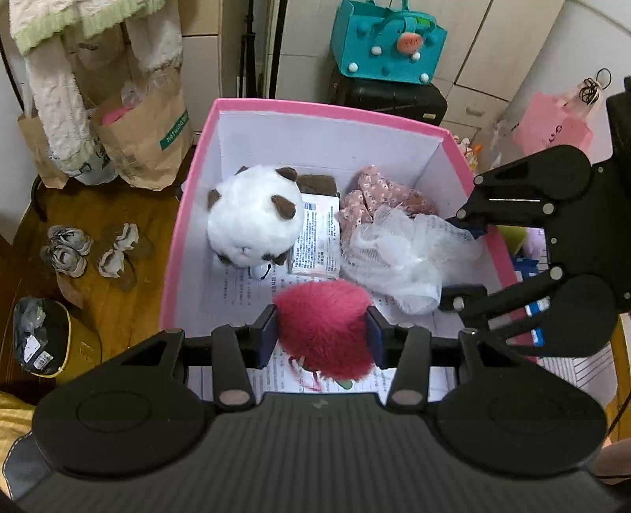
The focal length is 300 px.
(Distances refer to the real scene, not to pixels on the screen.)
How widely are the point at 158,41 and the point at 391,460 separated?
100.9cm

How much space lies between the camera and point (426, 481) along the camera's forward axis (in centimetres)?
3.2

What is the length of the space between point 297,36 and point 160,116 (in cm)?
46.6

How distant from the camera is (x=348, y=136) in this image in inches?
9.09

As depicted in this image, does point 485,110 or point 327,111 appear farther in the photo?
point 485,110

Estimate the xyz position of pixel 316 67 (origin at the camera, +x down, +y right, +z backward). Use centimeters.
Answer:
(-56.0, -0.4, -81.2)

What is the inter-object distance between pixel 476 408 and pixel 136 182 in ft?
3.188

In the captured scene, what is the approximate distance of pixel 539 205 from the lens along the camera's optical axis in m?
0.134

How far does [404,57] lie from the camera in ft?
2.149

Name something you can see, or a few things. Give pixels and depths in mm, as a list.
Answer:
- labelled packet (320,237): 243 mm
- white plush panda (252,217): 189 mm
- teal felt bag (389,43): 613 mm
- pink box (185,221): 143 mm
- fuzzy red pompom (323,328): 140 mm

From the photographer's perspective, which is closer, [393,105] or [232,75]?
[393,105]

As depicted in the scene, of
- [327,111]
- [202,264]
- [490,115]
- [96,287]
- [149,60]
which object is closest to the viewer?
[202,264]

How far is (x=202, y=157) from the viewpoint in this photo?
0.557 feet

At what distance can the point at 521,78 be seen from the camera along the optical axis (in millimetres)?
848

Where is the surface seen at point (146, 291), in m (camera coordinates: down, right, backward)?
(0.149, -0.550, -0.821)

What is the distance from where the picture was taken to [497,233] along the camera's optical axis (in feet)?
0.573

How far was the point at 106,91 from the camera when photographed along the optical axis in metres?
0.735

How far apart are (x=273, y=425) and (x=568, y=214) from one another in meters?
0.171
